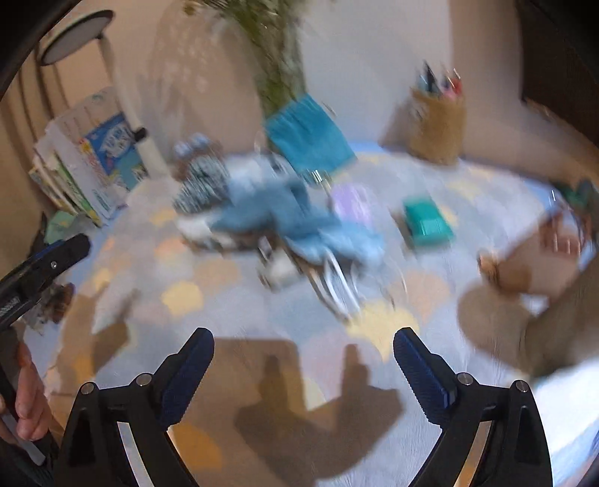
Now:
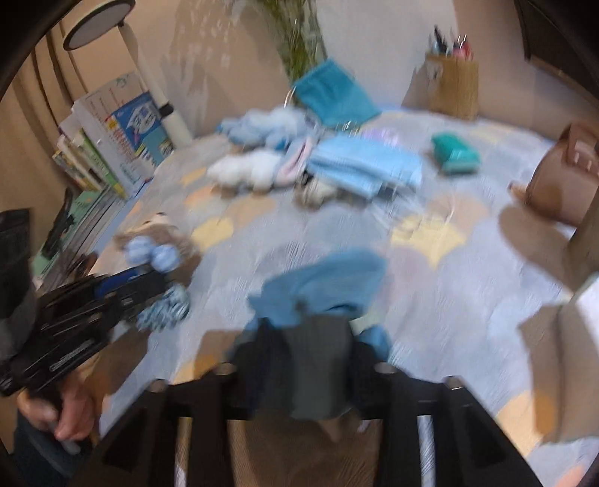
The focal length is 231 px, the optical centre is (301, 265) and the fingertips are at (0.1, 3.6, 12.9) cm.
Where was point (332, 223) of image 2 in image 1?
[291, 304]
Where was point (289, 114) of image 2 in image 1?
[258, 165]
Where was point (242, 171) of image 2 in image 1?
[209, 235]
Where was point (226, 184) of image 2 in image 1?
[193, 240]
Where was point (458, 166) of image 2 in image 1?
[427, 240]
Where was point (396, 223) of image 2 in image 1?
[353, 308]
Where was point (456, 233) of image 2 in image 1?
[412, 320]
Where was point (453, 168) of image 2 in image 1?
[422, 240]
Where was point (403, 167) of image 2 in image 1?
[365, 249]
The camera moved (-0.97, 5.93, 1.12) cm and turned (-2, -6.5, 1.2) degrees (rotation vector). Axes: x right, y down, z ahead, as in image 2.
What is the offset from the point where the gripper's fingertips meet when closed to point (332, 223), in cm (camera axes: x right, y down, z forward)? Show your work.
Match in image 1: (291, 304)
Lens distortion: small
Without the rotation = (291, 304) rotated by (2, 6.5, -1.2) degrees = (318, 296)
Disparity in y = 296 - 223 = 73 px
Pixels from centre = 296 - 265 = 31 px
Depth = (focal length * move down - pixels from centre * move ahead) / disparity = (231 * 5.93 - 31 * 1.12) / 73 = (1369.83 - 34.72) / 73 = 1335.11 / 73 = 18.3 cm
Right of the camera = (x - centre x) * depth / focal length = (332 - 301) * 18.3 / 231 = 2.5 cm
Down from the camera = (y - centre y) * depth / focal length = (223 - 265) * 18.3 / 231 = -3.3 cm
From the fingertips = (right, down, depth) - fingertips = (2.5, -3.3, 18.3) - (0.1, 3.6, 12.9) = (2.4, -6.9, 5.4) cm
Between the fingers? no
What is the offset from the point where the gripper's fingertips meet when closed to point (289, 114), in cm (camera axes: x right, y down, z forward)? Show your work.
Match in image 1: (258, 165)
Lens distortion: too large to triangulate
Depth by eye ~ 22.7 cm
Right of the camera ~ -1.4 cm
Down from the camera ~ -17.5 cm
From the fingertips = (right, down, depth) - fingertips = (-1.4, -17.5, 22.7) - (0.1, 3.6, 12.9) = (-1.5, -21.1, 9.8) cm
Between the fingers? no
